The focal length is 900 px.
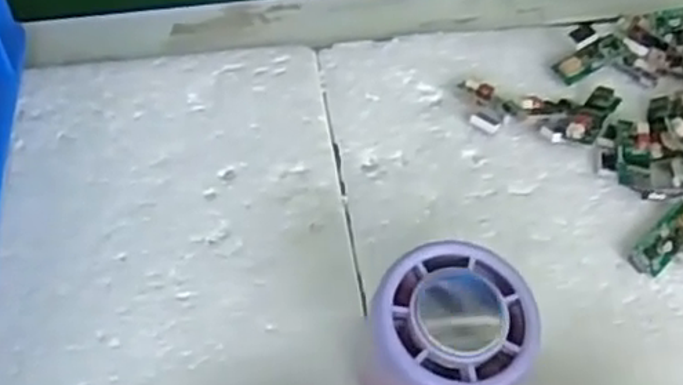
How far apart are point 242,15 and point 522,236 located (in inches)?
7.52

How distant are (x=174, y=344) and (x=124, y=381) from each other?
0.023m

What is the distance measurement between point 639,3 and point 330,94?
18.9 centimetres

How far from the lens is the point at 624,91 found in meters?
0.428

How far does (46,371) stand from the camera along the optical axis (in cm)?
34.1

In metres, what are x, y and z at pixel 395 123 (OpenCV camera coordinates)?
(0.025, -0.032, 0.418)

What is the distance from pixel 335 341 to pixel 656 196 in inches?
6.07

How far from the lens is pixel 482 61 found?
0.441 m

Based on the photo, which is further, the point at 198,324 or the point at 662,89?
the point at 662,89

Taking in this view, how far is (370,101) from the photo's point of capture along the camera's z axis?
1.391ft

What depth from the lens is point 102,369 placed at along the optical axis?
13.52 inches

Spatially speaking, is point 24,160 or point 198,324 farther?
point 24,160

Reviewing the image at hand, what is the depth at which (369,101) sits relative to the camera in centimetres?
42.4

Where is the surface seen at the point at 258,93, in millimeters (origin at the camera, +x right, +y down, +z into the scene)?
(-39, -47, 424)

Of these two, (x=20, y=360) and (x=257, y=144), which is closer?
(x=20, y=360)

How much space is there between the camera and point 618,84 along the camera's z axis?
16.95 inches

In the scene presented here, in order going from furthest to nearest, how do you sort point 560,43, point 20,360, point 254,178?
point 560,43, point 254,178, point 20,360

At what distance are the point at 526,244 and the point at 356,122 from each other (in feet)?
0.315

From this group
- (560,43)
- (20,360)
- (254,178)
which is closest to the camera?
(20,360)

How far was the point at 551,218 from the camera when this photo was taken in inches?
15.38

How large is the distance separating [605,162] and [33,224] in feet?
0.824

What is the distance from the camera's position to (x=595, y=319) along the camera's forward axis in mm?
363

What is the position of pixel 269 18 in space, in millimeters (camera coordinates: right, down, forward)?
(-38, -92, 469)
